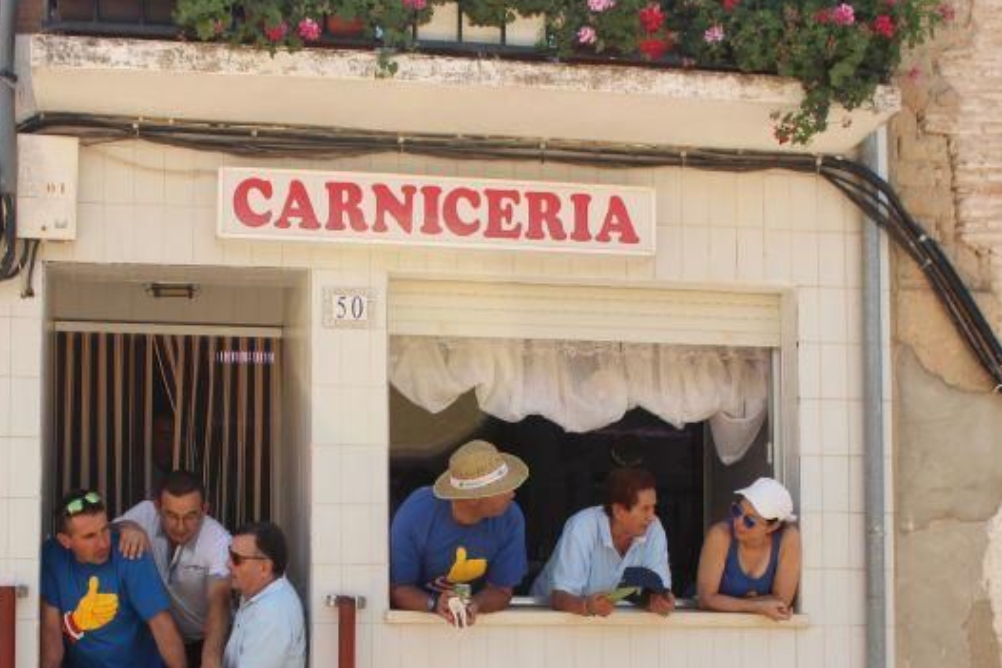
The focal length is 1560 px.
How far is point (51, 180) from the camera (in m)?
5.969
